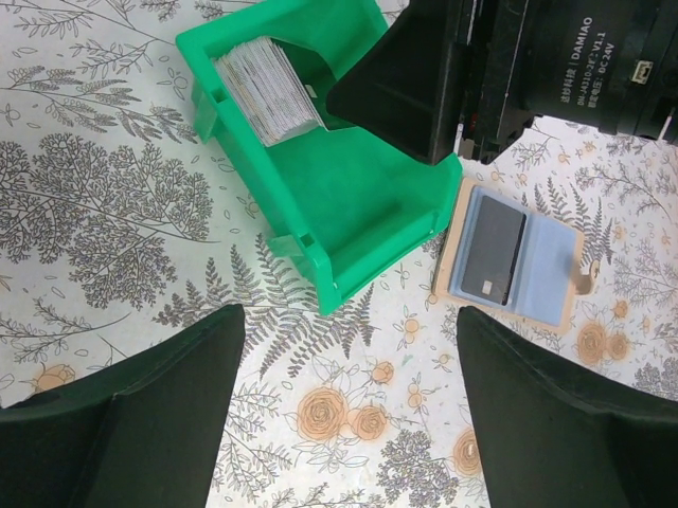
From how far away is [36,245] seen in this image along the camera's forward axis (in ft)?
0.896

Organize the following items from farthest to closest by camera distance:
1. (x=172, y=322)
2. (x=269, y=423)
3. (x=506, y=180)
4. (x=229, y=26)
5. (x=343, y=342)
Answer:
(x=506, y=180) → (x=343, y=342) → (x=269, y=423) → (x=172, y=322) → (x=229, y=26)

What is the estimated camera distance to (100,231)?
28.6 centimetres

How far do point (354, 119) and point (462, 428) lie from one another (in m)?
0.281

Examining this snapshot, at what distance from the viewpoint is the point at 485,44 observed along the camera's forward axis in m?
0.176

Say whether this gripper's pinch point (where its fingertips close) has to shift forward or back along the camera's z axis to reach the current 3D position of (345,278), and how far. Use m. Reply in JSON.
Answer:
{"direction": "forward", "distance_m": 0.152}

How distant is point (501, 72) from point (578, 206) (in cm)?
33.3

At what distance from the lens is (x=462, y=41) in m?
0.167

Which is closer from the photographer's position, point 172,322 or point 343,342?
point 172,322

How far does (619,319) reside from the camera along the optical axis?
1.516 feet

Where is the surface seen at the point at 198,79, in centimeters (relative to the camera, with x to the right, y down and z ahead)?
(-7.2, -9.0, 23.8)

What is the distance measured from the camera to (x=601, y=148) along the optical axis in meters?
0.459

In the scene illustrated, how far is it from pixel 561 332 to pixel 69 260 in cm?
40.9

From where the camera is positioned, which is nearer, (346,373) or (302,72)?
(302,72)

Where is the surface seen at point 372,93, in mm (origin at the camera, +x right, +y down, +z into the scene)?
(16, -78, 221)

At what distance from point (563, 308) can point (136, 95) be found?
396mm

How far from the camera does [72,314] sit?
27.9 cm

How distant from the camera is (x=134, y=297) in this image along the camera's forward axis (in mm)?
292

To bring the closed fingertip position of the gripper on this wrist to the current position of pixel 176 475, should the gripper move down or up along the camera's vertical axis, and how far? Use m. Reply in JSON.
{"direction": "down", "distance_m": 0.026}

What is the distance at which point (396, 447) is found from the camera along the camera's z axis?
35.8 centimetres

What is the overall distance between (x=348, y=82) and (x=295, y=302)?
163 mm

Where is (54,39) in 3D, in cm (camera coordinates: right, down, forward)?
(-17.1, -12.9, 28.0)

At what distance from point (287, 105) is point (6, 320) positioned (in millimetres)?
203

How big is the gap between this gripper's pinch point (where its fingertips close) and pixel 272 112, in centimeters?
15.6

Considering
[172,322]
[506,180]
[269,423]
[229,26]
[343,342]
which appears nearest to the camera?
[229,26]

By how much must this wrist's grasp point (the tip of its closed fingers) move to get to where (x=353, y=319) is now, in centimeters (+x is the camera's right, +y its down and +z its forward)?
(0.7, 2.9, 19.8)

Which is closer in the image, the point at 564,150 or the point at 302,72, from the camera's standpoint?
the point at 302,72
